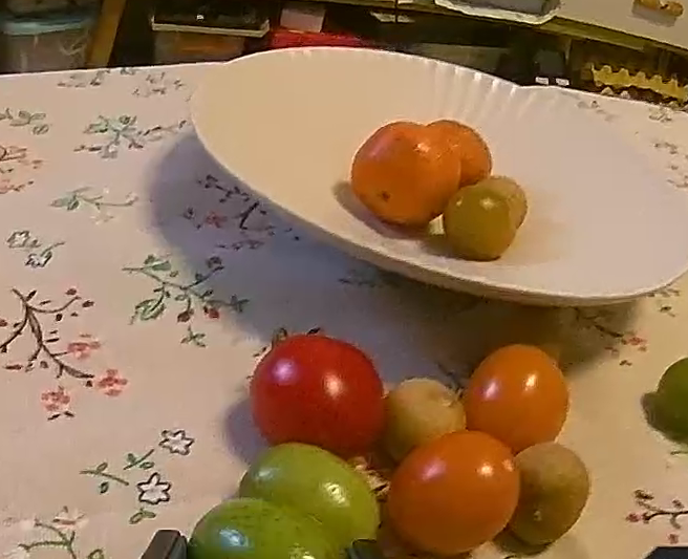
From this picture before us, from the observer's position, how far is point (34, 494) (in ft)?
0.609

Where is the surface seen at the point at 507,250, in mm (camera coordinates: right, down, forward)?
(64, -12, 305)

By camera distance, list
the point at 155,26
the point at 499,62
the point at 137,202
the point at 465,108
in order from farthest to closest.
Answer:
1. the point at 499,62
2. the point at 155,26
3. the point at 465,108
4. the point at 137,202

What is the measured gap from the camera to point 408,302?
0.285 meters

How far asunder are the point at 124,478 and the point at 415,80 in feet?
0.872

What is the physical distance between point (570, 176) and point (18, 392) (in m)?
0.260

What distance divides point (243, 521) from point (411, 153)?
7.29 inches

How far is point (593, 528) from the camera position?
0.696ft

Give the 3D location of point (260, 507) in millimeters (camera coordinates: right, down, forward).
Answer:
(-16, 45, 149)

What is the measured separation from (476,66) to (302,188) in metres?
1.188

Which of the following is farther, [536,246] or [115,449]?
[536,246]

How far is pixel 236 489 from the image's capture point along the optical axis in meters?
0.201

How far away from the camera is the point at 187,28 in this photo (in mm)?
1174

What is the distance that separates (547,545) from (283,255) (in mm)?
142

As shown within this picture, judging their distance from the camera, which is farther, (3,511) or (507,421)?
(507,421)

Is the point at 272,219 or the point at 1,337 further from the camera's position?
the point at 272,219

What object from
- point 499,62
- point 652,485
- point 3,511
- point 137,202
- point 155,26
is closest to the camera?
point 3,511

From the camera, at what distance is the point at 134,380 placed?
22.7 centimetres

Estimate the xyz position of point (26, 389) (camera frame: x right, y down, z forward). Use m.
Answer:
(-0.093, 0.031, 0.215)

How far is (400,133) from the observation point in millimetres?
301

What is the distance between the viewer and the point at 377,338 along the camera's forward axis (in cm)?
26.5

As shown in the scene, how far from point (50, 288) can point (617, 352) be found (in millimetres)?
208

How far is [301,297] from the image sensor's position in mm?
273
